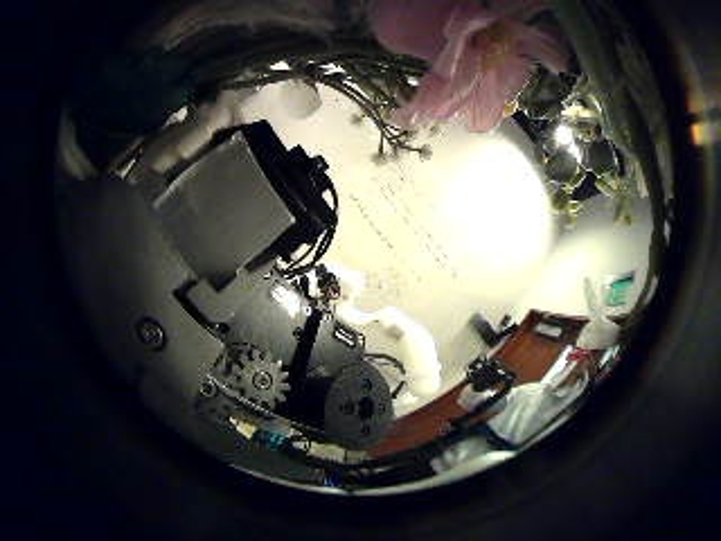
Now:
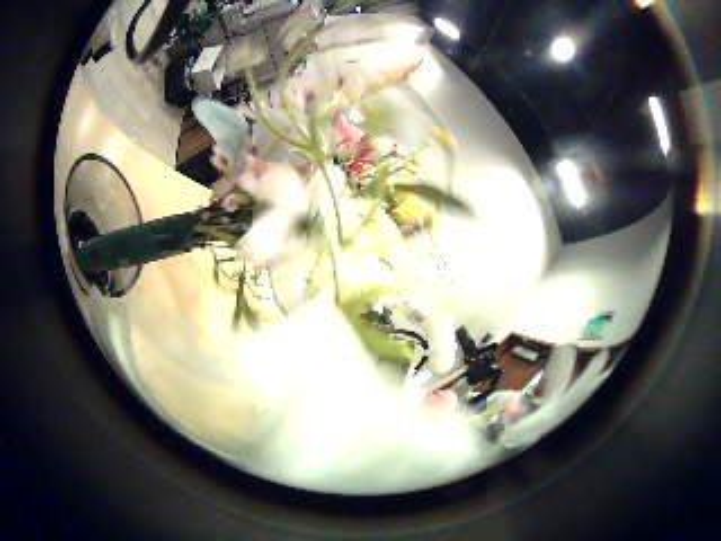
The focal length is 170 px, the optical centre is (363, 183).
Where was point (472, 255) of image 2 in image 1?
[471, 240]
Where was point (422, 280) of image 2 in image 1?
[421, 276]
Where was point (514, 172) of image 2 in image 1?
[503, 141]
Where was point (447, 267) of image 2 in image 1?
[445, 257]
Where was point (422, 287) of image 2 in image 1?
[422, 283]
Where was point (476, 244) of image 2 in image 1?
[474, 226]
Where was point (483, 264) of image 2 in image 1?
[485, 247]
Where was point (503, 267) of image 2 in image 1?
[508, 244]
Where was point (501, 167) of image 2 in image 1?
[487, 139]
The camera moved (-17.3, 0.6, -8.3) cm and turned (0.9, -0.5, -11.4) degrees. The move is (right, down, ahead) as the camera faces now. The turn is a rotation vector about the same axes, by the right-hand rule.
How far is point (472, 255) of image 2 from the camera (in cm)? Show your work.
In image 1: (471, 240)
Lens distortion: too large to triangulate
Depth by eye ~ 124.2 cm
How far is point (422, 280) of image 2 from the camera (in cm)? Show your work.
In image 1: (421, 276)
Lens distortion: too large to triangulate
Depth by eye ~ 116.5 cm
